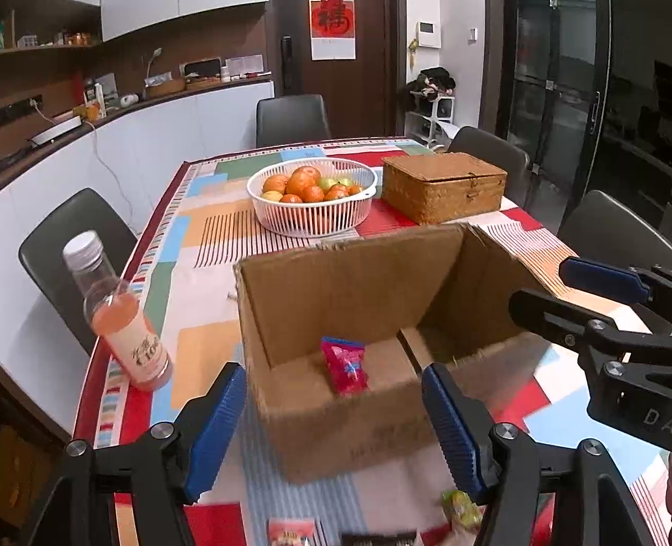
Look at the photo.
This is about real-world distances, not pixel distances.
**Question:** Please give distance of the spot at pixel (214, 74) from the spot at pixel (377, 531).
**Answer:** About 223.3 centimetres apart.

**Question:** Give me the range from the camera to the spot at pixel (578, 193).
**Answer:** Somewhere near 123.3 centimetres.

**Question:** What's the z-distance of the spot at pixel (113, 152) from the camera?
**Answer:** That's 126.8 centimetres.

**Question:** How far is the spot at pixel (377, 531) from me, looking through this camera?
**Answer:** Around 20.6 centimetres.

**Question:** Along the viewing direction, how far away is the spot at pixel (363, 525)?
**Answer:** About 21.1 centimetres from the camera.

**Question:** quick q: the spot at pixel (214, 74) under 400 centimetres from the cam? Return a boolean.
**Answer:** True

